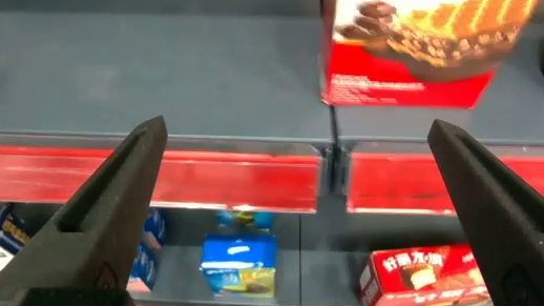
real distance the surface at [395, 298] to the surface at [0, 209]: 56.4 centimeters
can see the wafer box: Yes
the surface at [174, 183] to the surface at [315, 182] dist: 9.1 centimeters
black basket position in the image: Not in the image
